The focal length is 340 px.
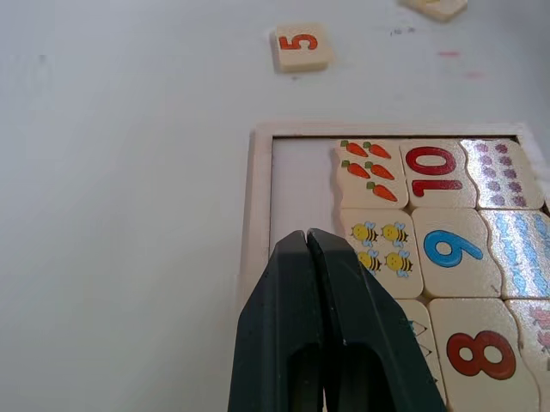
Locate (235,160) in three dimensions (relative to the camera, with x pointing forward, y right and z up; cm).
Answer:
(15.5, -1.8, 2.1)

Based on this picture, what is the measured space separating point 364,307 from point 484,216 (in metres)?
0.096

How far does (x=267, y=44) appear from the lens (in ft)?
0.648

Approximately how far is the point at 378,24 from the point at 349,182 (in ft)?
0.405

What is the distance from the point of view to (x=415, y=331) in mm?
111

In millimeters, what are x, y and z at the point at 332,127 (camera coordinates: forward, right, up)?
(163, 28, 38)

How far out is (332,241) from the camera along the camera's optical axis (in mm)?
87

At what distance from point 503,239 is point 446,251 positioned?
0.077 ft

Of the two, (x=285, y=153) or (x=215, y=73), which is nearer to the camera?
(x=285, y=153)

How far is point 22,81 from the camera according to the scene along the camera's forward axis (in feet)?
0.614

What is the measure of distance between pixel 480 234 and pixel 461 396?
0.193 feet

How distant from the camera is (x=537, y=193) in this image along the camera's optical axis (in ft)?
0.456

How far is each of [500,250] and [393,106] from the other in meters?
0.085

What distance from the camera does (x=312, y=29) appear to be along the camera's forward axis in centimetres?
20.2

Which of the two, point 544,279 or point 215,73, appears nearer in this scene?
point 544,279

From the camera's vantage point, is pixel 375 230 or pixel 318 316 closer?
pixel 318 316

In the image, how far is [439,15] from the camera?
208mm

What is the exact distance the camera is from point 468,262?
4.86 inches

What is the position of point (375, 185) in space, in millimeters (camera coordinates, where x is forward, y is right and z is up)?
(142, 42, 9)

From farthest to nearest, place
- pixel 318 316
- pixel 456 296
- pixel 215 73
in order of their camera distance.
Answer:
pixel 215 73
pixel 456 296
pixel 318 316

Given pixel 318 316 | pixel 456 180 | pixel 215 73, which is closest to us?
pixel 318 316

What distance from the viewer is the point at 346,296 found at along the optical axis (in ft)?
0.219

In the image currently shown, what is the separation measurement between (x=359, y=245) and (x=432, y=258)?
2.7cm
